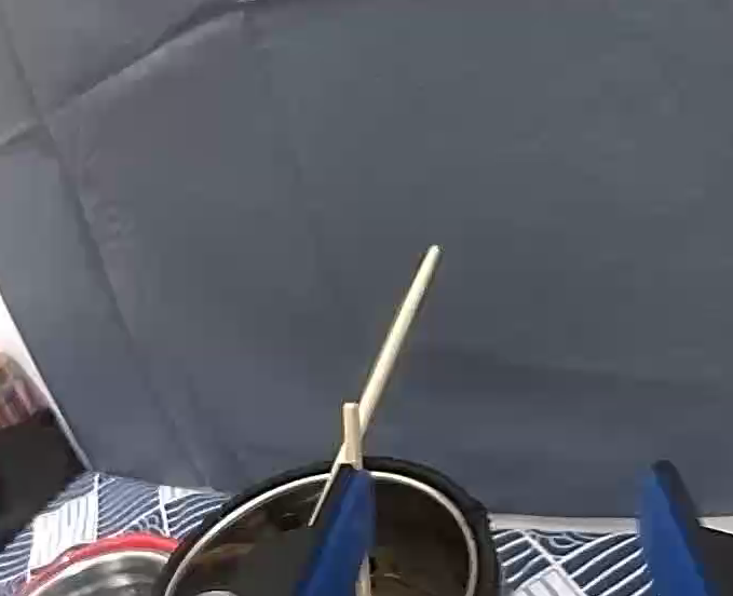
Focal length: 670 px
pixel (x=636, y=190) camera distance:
25 centimetres
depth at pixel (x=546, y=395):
32 centimetres
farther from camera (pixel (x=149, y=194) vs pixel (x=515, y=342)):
Pixel (x=149, y=194)
